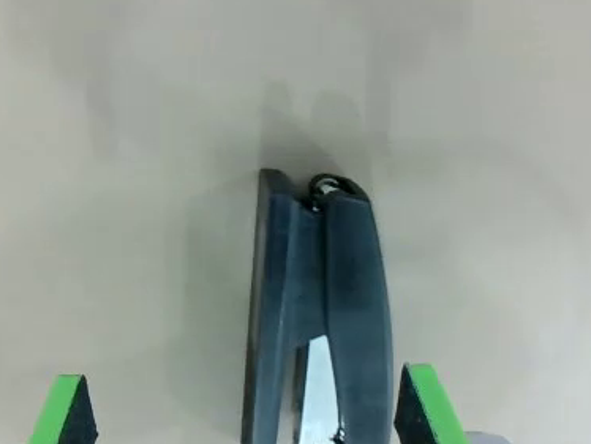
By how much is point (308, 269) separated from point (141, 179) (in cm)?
6.5

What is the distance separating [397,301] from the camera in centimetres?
21.3

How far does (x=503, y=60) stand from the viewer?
190 mm

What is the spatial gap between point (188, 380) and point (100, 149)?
0.313 feet

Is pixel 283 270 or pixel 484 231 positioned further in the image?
pixel 484 231

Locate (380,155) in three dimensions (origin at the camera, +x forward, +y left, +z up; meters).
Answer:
(0.196, -0.029, 0.023)

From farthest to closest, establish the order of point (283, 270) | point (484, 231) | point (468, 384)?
point (468, 384) → point (484, 231) → point (283, 270)

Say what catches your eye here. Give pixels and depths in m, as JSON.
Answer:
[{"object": "black stapler", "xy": [318, 334], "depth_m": 0.189}]

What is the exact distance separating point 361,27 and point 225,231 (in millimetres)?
84

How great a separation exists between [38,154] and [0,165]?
0.61 inches

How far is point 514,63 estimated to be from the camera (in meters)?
0.19

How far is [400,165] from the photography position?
198 millimetres

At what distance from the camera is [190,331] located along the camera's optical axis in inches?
8.26

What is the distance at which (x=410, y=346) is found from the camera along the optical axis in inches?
8.68

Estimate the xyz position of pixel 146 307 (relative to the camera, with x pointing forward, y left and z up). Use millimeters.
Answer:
(205, 55, -32)

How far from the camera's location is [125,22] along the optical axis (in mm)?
175

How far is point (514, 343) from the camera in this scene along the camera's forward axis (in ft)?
0.74

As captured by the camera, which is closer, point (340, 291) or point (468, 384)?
point (340, 291)
